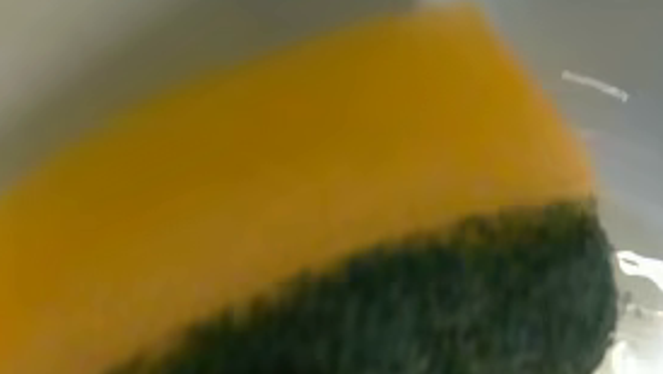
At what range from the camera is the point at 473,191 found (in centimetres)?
7.1

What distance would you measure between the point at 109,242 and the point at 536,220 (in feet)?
0.129

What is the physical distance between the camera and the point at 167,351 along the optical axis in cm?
6.9

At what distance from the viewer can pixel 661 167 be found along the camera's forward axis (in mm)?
85

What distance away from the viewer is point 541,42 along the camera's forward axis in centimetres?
7.6

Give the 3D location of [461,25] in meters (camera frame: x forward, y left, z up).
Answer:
(0.075, -0.012, 0.015)

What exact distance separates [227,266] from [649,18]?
48 millimetres

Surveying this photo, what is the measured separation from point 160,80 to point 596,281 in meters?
0.046

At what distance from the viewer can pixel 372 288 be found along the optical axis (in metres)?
0.066

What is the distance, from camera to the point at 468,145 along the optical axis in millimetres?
73

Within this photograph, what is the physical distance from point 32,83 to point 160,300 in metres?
0.022

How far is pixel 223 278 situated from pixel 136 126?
0.017 meters

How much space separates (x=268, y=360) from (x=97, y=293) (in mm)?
18

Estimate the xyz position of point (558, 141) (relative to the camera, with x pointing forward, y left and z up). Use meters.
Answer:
(0.078, -0.023, 0.005)

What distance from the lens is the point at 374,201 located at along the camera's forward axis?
7.0 centimetres

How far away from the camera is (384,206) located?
7.0cm

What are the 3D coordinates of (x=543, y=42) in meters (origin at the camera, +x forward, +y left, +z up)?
(0.076, -0.021, 0.014)

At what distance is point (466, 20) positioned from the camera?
0.247 feet
